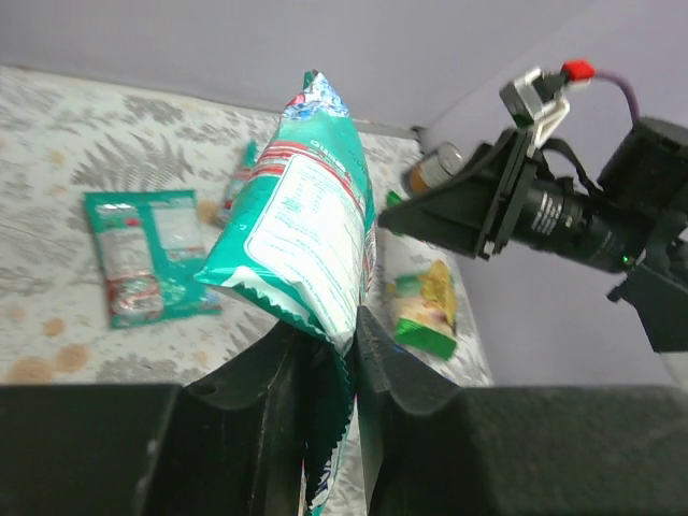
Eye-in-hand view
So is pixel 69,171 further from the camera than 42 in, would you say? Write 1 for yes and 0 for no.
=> 0
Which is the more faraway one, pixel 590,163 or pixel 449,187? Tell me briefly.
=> The more distant is pixel 590,163.
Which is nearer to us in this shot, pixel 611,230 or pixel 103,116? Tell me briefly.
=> It looks like pixel 611,230 is nearer.
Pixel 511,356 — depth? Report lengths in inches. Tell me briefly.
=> 33.2 in from the camera.
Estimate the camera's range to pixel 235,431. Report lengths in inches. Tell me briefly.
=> Somewhere near 1.8 in.
